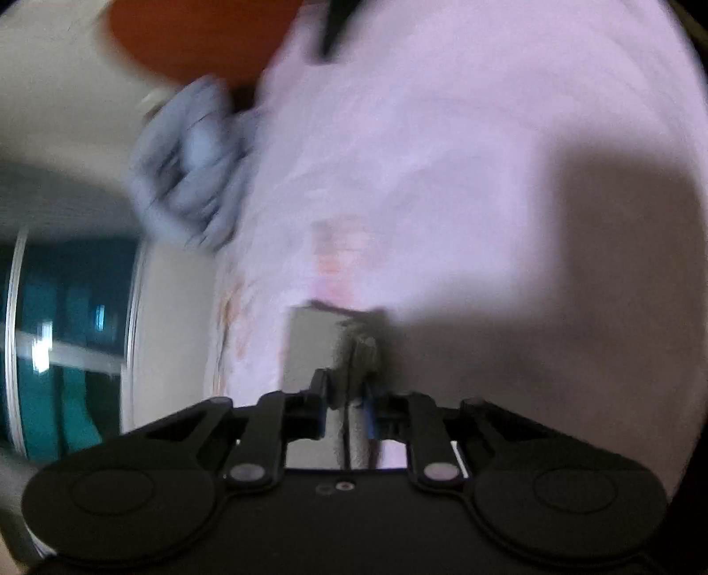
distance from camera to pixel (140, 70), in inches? 26.7
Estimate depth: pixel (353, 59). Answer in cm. 29.4
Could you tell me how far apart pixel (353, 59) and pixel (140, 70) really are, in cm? 88.8
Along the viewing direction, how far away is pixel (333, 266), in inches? 9.9
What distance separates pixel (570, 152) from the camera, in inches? 3.5
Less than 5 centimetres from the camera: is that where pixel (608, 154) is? No.
